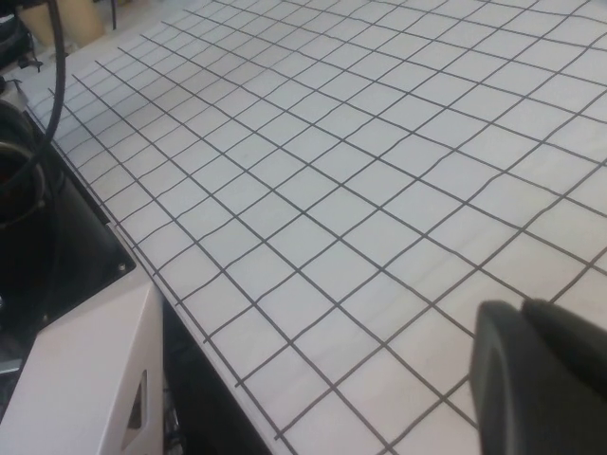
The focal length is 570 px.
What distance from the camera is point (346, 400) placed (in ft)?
1.067

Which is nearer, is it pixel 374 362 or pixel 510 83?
pixel 374 362

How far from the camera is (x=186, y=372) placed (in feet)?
1.258

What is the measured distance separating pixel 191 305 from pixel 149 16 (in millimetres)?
646

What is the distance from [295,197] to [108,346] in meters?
0.184

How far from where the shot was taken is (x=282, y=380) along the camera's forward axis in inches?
13.70

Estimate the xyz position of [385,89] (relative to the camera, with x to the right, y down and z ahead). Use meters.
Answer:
(0.085, -0.138, 0.546)

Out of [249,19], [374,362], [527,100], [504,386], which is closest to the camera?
[504,386]

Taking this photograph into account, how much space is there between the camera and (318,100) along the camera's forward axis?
571 millimetres

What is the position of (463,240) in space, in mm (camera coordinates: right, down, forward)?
(113, 4, 387)

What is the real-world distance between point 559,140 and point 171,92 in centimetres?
44.1

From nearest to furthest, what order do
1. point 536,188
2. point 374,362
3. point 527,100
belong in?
point 374,362
point 536,188
point 527,100

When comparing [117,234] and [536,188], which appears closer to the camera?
[536,188]

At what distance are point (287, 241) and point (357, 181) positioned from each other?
78 mm

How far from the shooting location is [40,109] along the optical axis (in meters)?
0.773

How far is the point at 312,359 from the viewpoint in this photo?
35.2 cm

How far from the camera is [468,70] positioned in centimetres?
52.8

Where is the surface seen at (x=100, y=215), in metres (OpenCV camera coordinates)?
(-0.183, -0.017, 0.539)

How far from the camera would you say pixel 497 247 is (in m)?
0.375

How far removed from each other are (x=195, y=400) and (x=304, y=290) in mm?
101

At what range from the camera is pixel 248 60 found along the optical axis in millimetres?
683

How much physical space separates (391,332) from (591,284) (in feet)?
0.388

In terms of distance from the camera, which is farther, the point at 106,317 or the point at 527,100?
the point at 527,100
